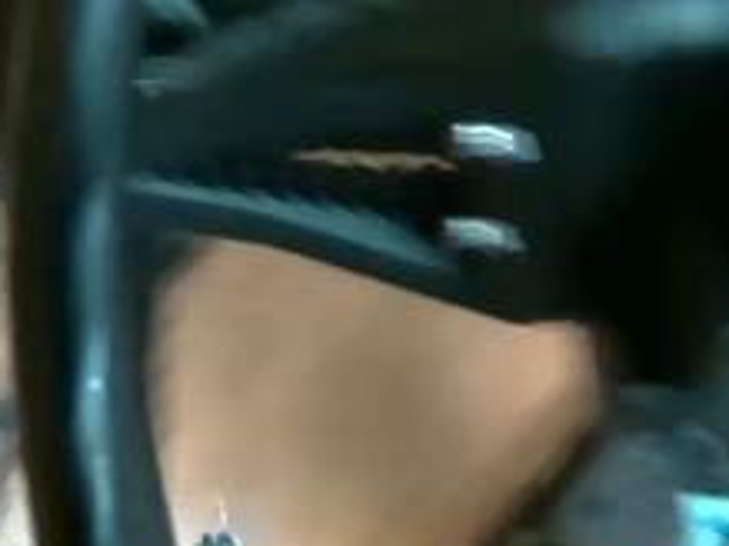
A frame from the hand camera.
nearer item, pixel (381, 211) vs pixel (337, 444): pixel (381, 211)
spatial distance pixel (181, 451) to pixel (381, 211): 10.0 inches
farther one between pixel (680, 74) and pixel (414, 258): pixel (414, 258)
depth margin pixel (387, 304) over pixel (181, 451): 2.5 inches
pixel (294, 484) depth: 16.5 inches
